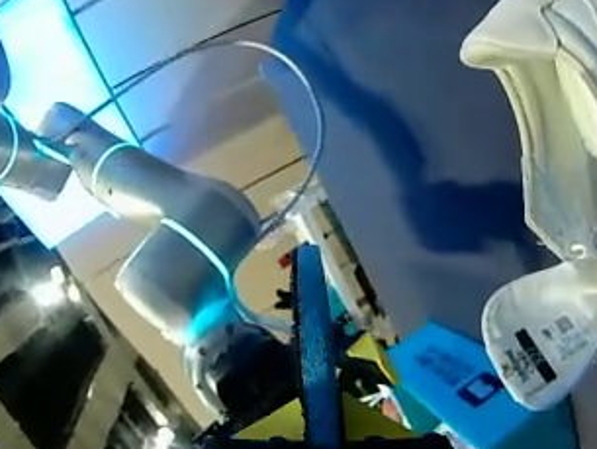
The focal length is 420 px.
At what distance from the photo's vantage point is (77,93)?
1.396m

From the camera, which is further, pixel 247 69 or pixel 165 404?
pixel 165 404

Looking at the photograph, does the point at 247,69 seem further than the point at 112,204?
Yes

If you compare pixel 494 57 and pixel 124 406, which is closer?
pixel 494 57

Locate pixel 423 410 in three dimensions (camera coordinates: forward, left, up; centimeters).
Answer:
(76.6, -25.5, -38.5)

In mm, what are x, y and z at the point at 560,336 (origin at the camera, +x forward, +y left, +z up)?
(194, -147, -63)

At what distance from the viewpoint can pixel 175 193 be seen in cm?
45.5

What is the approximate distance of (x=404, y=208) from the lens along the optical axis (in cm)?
63.8

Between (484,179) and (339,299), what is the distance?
1.574 m

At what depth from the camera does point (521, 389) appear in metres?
0.179

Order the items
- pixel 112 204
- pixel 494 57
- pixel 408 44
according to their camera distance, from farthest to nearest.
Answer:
1. pixel 112 204
2. pixel 408 44
3. pixel 494 57

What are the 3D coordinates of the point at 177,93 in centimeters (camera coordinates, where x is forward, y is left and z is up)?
(197.0, 62.2, 66.5)

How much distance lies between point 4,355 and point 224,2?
4492 mm

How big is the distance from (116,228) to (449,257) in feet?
6.217

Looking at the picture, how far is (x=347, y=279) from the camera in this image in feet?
6.368

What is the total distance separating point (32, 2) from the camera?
107.9 centimetres

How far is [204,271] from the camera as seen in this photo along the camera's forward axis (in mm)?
427

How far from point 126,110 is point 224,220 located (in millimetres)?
1748

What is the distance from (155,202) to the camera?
1.494 feet

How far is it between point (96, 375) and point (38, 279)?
1.673 meters

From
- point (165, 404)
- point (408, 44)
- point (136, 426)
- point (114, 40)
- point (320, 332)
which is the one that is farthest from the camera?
point (165, 404)

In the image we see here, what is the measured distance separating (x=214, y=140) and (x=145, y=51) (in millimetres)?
606

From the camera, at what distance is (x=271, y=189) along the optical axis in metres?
2.251
